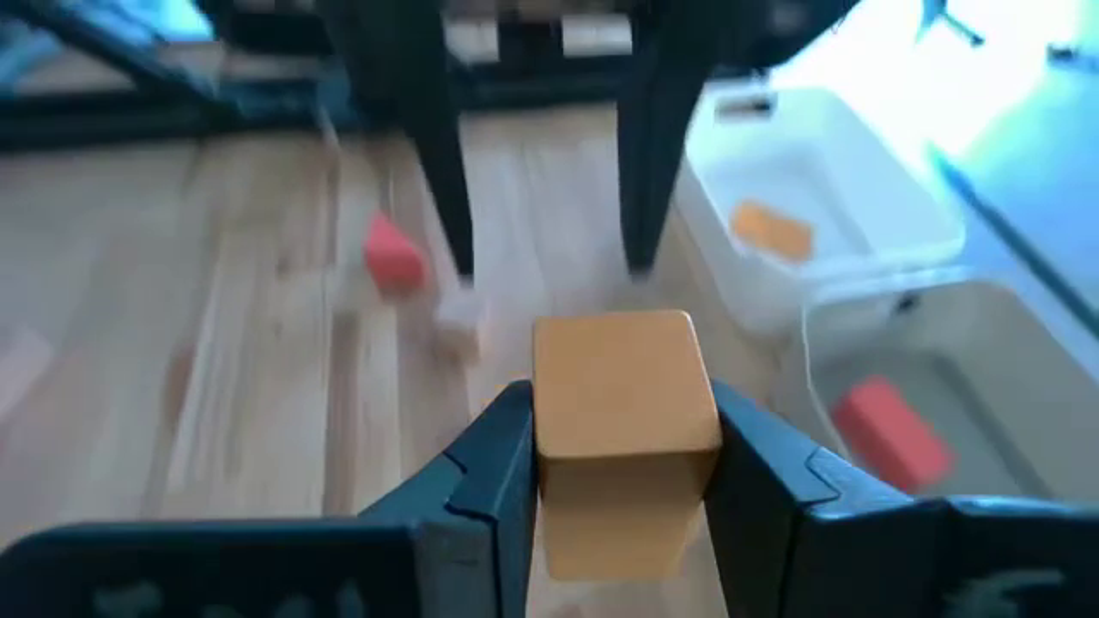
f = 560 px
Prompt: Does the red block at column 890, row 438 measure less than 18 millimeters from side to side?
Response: no

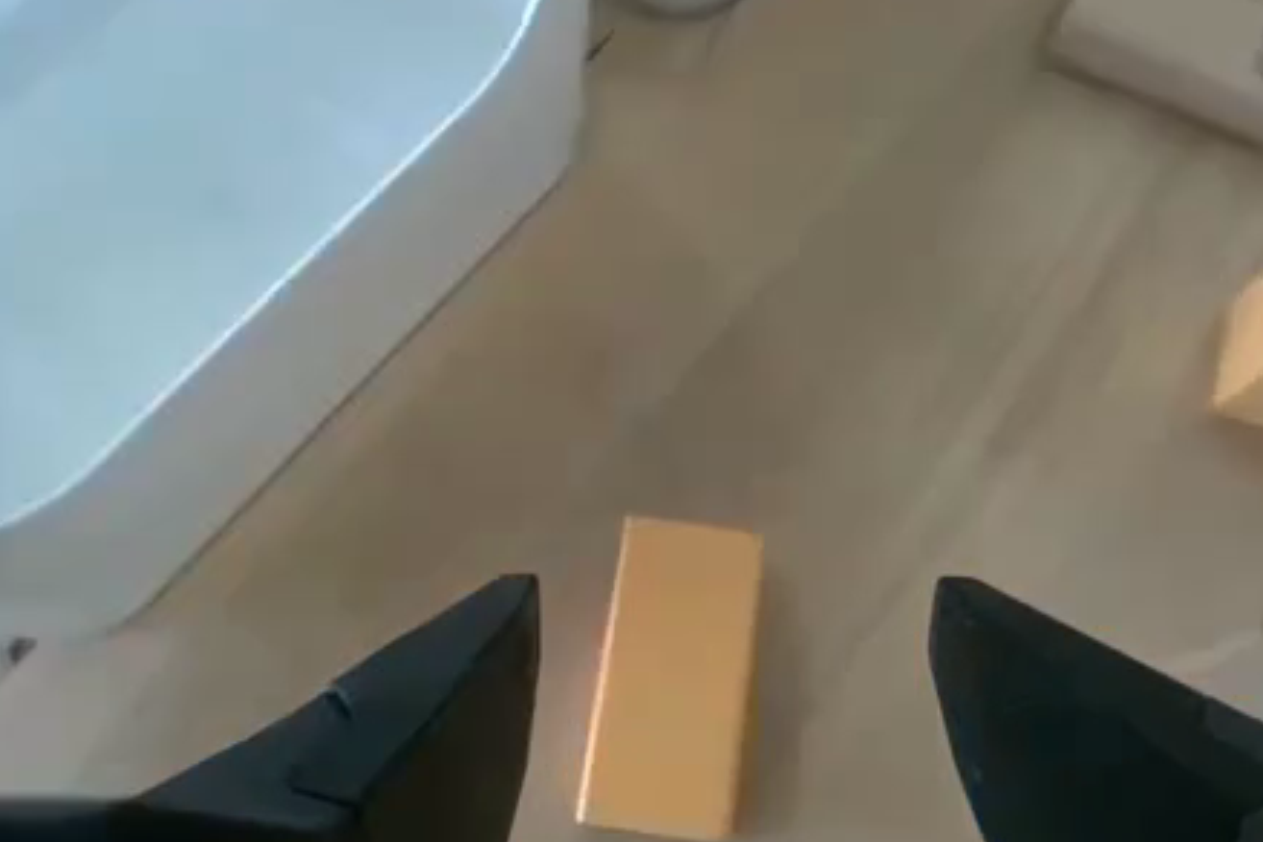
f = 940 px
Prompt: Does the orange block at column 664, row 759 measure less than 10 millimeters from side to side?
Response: no

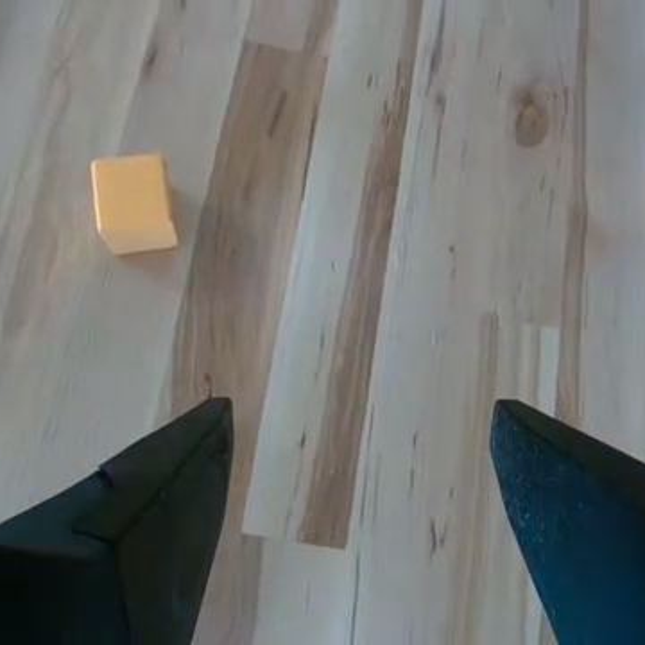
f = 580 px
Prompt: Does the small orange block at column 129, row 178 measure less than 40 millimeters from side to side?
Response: yes

